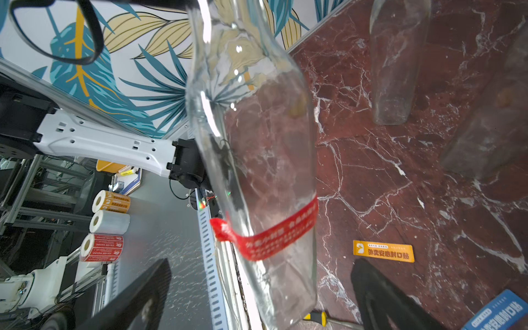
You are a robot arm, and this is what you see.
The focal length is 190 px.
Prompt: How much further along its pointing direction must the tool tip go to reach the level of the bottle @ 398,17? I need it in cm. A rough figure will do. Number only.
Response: 17

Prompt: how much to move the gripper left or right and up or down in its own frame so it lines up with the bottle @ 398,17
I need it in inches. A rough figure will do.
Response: 6 to the right / 5 up

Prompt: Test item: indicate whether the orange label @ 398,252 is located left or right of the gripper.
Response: right

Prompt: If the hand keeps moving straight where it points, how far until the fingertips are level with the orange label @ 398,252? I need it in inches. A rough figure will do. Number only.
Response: 5

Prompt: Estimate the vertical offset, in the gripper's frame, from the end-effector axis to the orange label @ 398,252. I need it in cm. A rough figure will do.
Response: 14 down

